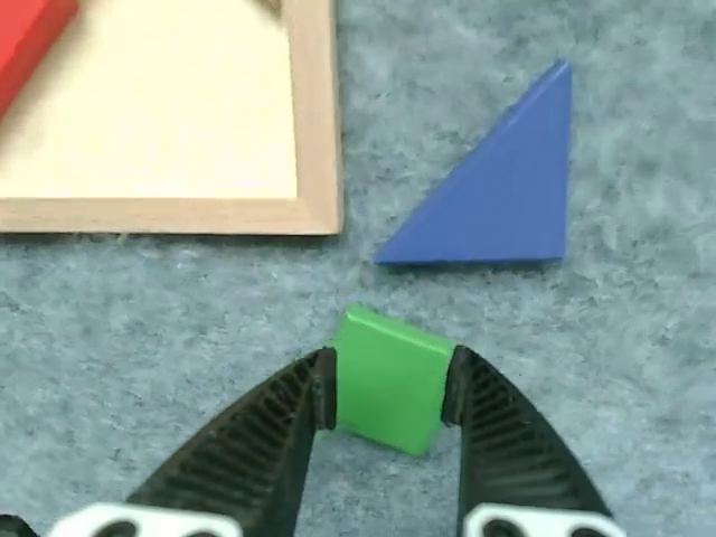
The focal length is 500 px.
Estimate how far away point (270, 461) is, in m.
0.087
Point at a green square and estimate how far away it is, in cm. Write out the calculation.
Location: (387, 396)
Edges: (366, 438), (406, 324)
Size in pixels = √((406 − 366)² + (438 − 324)²) = 121 px
Real size ≈ 3.5 cm
Distance from the camera = focal length × real size ÷ size in pixels = 500 × 3.5 ÷ 121 = 14.5 cm
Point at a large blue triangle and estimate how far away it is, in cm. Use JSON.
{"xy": [498, 185], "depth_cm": 11.7}
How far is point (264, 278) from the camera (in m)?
0.139
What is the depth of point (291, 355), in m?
0.145
